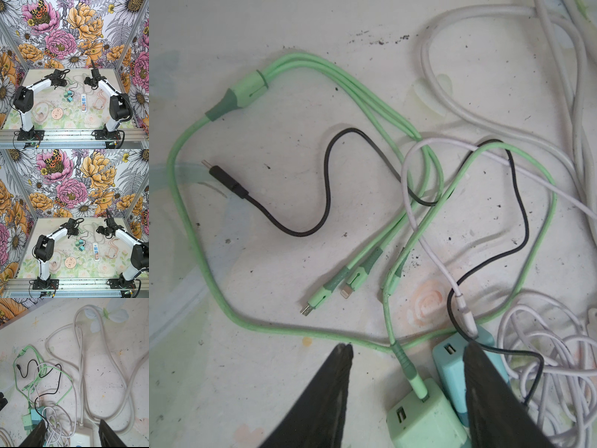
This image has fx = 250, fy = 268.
The gripper's vertical error to the pale green charger near (x=422, y=419), expressed in its own frame, is 8.7 cm down.
The approach depth from the fingertips to the teal charger near (x=450, y=357) is about 4.7 cm.
The side offset from the fingertips to the pale green charger near (x=422, y=419) works out to 1.0 cm to the right.
The fingertips would come level with the white lead near (x=462, y=310) after a forward move of 6.6 cm.
The distance between the camera and the pale green charger near (x=422, y=419) comes out to 15.5 cm.
